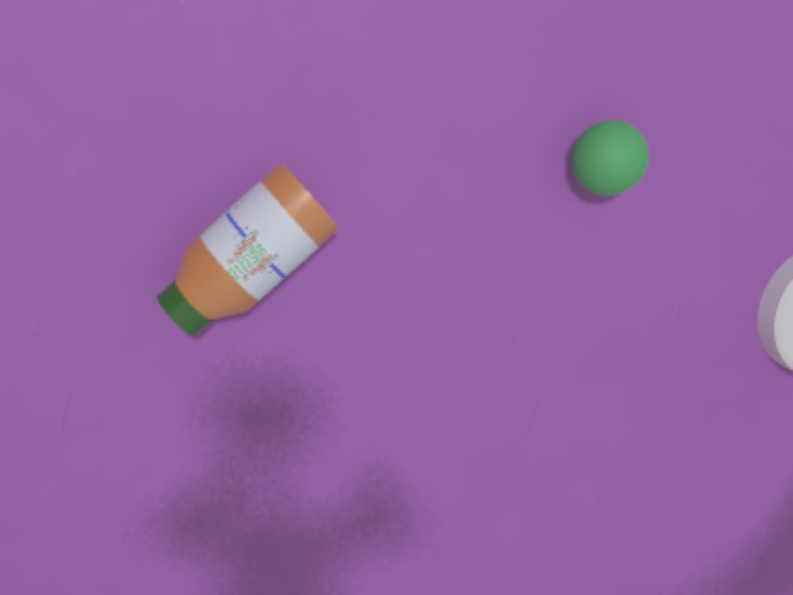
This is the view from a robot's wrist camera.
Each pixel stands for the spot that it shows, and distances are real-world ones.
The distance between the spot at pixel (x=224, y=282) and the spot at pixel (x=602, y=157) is 22.0 centimetres.
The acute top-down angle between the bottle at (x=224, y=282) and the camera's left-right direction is 39 degrees.
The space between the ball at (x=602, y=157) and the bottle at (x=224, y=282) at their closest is 14.3 centimetres.
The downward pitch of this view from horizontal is 69 degrees.
